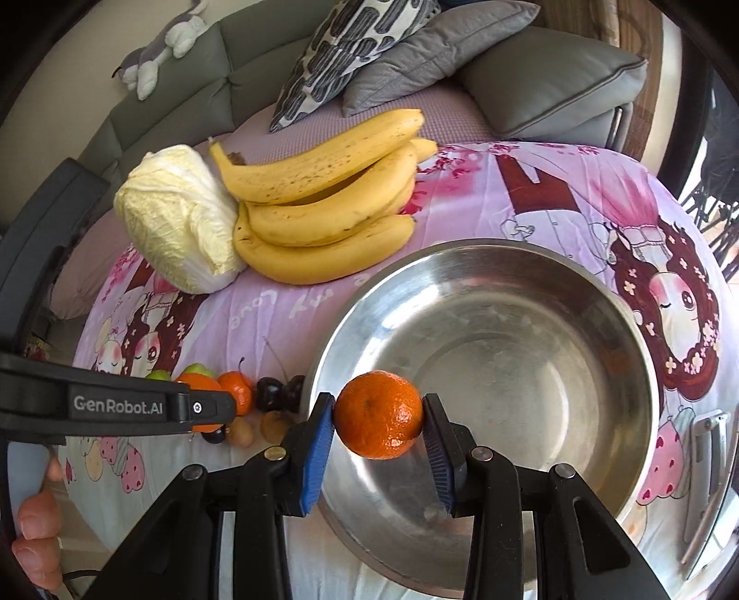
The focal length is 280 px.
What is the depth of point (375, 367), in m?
0.201
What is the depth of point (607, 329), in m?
0.150
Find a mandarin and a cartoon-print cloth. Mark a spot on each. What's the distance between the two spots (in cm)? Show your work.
Mandarin: pixel (378, 411), depth: about 10.3 cm
Cartoon-print cloth: pixel (591, 205), depth: about 21.9 cm
Offset in the image plane: about 28.2 cm
Depth offset = 21.9 - 10.3 = 11.6 cm
Distance = sqrt(offset in the image plane^2 + depth offset^2) = sqrt(28.2^2 + 11.6^2) = 30.5 cm
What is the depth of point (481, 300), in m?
0.205
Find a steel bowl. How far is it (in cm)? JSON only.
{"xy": [532, 355], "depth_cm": 17.9}
